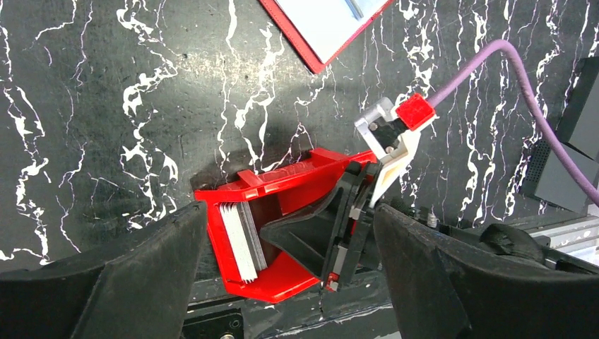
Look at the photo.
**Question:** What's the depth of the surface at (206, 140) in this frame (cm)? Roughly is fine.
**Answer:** 32 centimetres

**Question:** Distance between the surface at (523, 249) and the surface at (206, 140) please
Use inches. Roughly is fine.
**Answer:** 12 inches

